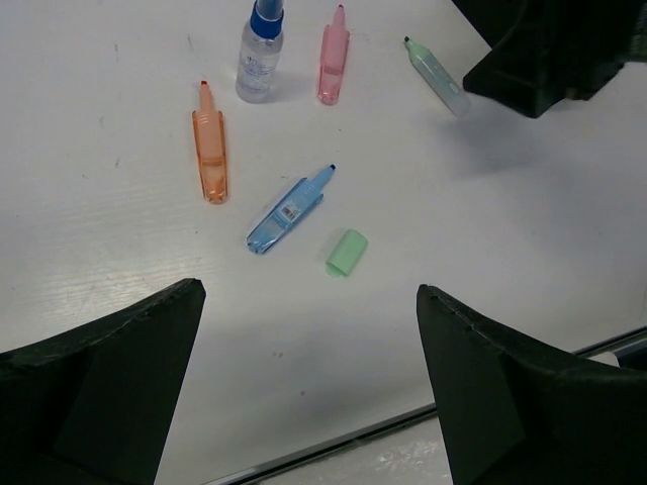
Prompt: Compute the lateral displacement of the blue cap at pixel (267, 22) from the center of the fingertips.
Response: left 3.5 centimetres

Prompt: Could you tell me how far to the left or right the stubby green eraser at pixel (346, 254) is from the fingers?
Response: right 2.5 centimetres

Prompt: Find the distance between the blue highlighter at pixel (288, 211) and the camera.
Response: approximately 35.3 centimetres

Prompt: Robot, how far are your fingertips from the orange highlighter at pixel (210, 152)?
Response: approximately 23.6 centimetres

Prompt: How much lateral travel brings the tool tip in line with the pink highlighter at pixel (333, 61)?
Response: right 1.3 centimetres

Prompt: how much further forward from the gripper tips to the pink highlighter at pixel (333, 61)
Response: approximately 31.0 centimetres

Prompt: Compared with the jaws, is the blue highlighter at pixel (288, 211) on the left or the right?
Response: left

